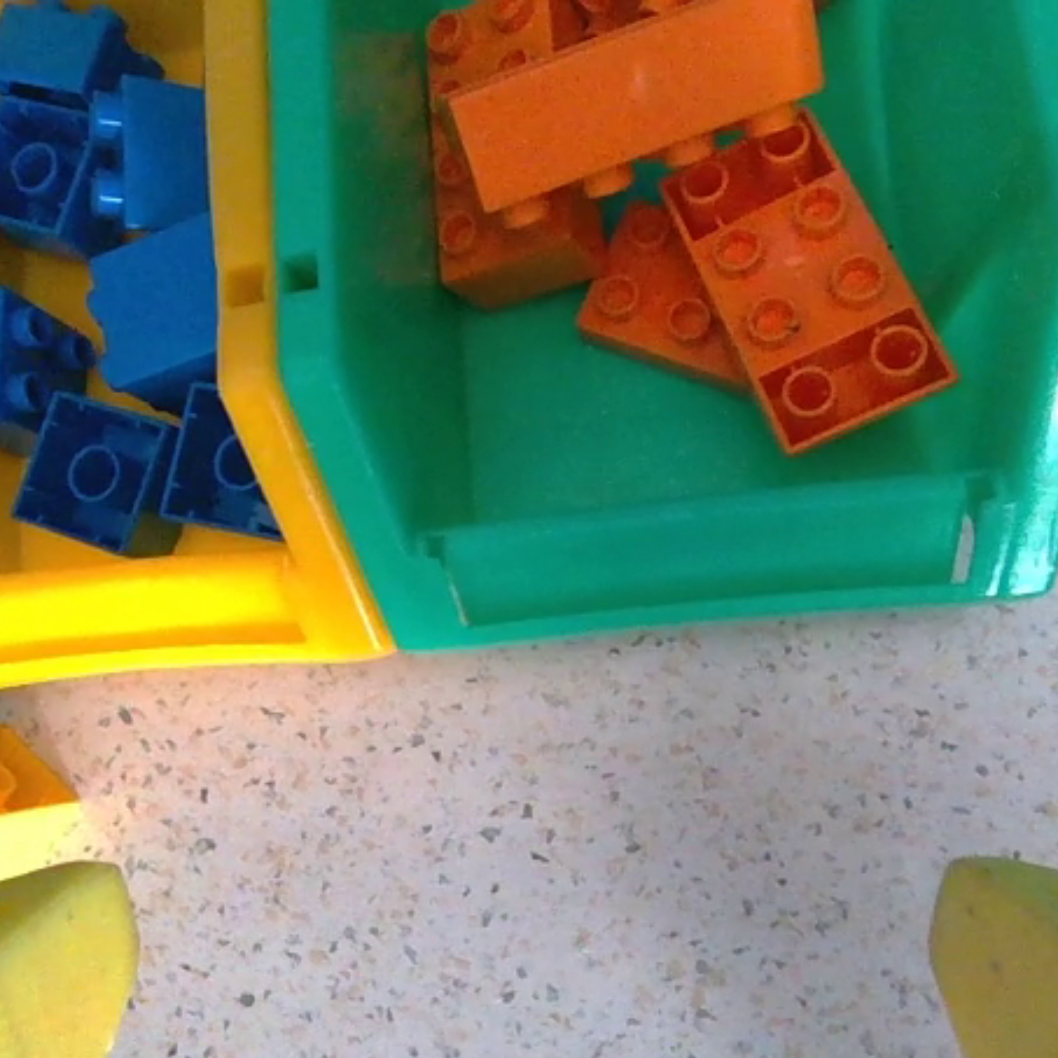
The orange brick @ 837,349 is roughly 3.1cm across.
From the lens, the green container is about 20.6cm away.
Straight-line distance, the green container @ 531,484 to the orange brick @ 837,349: 7.2cm.
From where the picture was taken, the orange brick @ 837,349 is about 16.4cm away.
